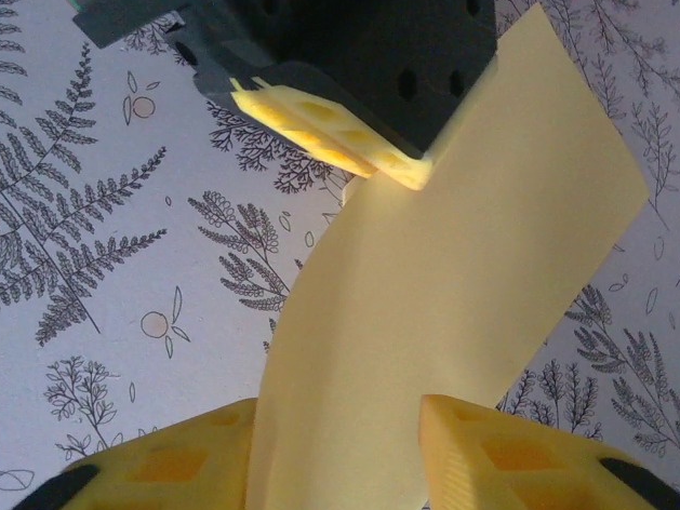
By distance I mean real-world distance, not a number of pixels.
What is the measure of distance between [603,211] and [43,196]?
0.211m

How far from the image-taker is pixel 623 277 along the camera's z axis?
182 millimetres

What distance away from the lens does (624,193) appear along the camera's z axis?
18.3cm

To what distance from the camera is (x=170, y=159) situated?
0.143 meters

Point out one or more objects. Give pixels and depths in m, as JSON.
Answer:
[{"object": "sheet", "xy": [445, 279], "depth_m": 0.151}]

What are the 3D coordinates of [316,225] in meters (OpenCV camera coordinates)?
(-0.009, -0.011, 0.152)

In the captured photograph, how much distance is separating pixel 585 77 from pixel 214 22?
18.7cm

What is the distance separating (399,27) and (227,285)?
97mm

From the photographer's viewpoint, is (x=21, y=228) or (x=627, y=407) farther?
(x=627, y=407)

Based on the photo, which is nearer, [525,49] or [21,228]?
[21,228]

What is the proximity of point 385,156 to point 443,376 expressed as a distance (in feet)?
0.279

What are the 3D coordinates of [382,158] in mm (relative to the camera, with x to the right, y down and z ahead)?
(10, -24, 103)

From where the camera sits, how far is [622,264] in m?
0.183

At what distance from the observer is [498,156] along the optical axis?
16.2cm

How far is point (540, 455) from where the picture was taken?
0.069 m

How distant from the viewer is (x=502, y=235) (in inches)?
6.28

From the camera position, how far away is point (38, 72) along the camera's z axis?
5.39 inches
